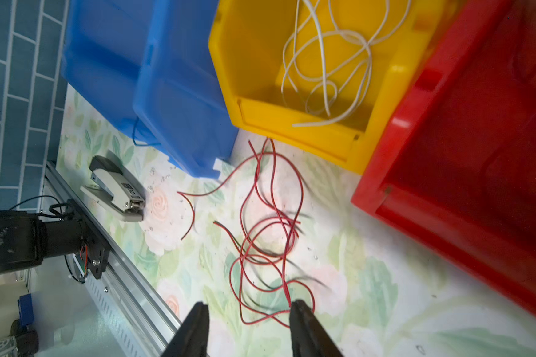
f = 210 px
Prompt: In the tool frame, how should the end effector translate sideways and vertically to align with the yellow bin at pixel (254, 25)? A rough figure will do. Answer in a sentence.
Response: You'd move 1 centimetre to the right and 12 centimetres up.

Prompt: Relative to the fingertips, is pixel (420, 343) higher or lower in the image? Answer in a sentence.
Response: In the image, pixel (420, 343) appears lower than the fingertips.

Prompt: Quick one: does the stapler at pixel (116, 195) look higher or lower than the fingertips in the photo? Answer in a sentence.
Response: In the photo, the stapler at pixel (116, 195) appears higher than the fingertips.

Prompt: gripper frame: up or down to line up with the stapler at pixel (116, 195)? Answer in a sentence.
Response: In gripper coordinates, the vertical direction toward the stapler at pixel (116, 195) is down.

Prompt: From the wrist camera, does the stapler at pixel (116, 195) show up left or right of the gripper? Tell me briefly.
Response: Hmm, left.

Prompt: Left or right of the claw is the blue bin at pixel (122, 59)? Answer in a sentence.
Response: Pretty sure it's left.

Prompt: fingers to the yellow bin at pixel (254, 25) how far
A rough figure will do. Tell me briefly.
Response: 17 centimetres, roughly.

